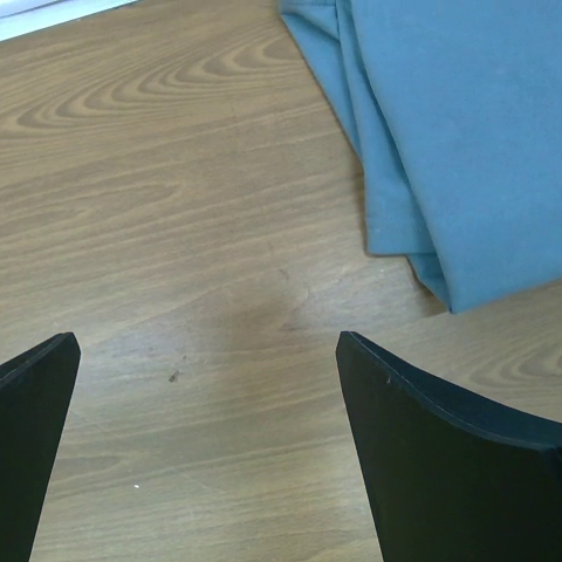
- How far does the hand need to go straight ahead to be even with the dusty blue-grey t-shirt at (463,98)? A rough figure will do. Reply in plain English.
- Along the tool axis, the dusty blue-grey t-shirt at (463,98) sits beyond the tool tip by 6 in.
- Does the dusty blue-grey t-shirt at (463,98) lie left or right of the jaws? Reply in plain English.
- To line up with the dusty blue-grey t-shirt at (463,98), the gripper must shift right.
